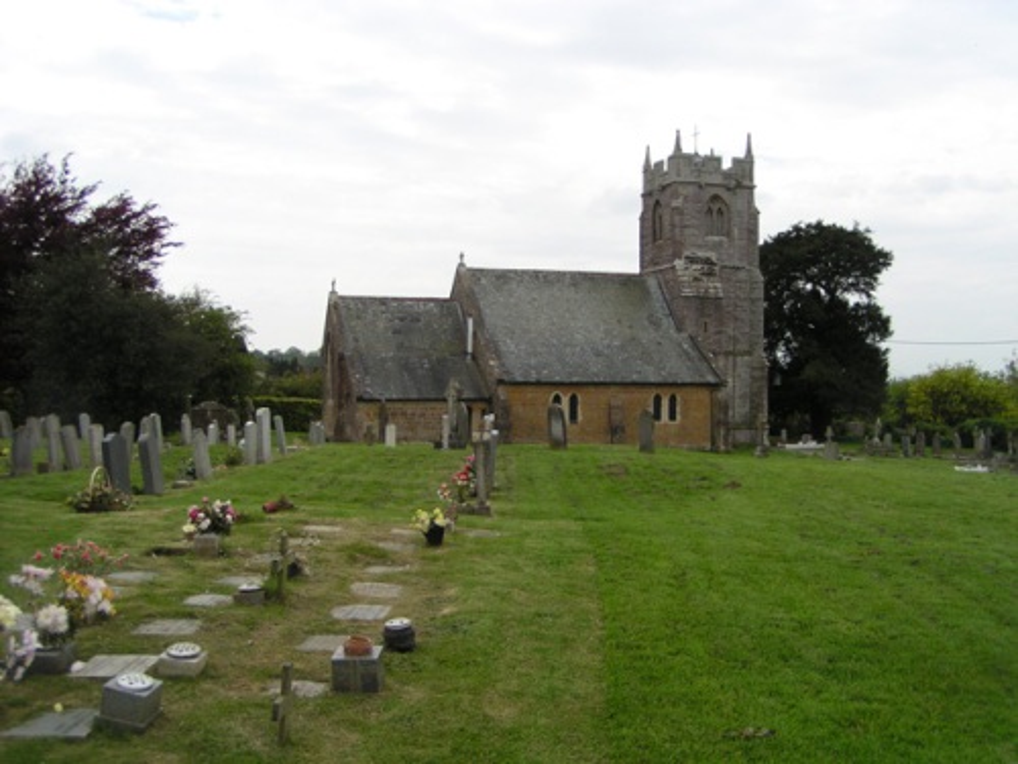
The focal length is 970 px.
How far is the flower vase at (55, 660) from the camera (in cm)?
749.2
